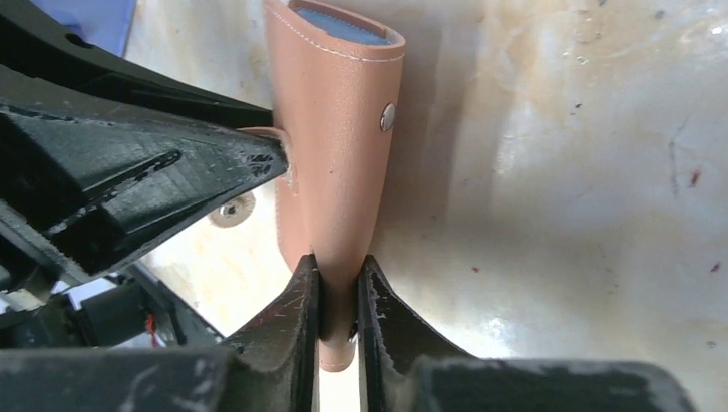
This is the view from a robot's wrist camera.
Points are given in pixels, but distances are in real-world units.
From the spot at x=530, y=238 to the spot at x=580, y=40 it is 5.0 centimetres.
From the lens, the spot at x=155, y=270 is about 45.4 centimetres away.
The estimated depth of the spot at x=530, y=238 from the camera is 11.5 centimetres.
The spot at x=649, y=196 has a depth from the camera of 9.1 centimetres.
